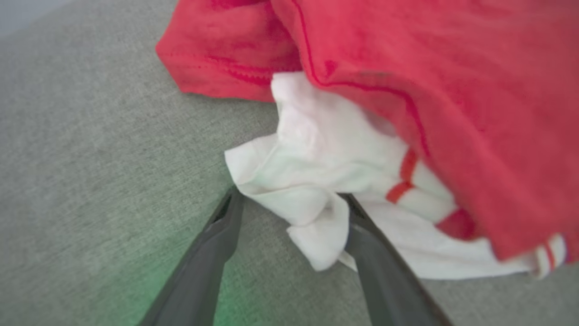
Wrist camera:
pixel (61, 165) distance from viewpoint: 11.6 cm
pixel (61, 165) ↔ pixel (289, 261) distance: 13.1 cm
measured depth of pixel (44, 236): 10.5 cm
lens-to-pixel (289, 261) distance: 9.8 cm
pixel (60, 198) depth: 11.0 cm
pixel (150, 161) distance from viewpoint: 11.3 cm
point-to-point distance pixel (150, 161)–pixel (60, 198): 5.1 cm
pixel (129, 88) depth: 12.8 cm
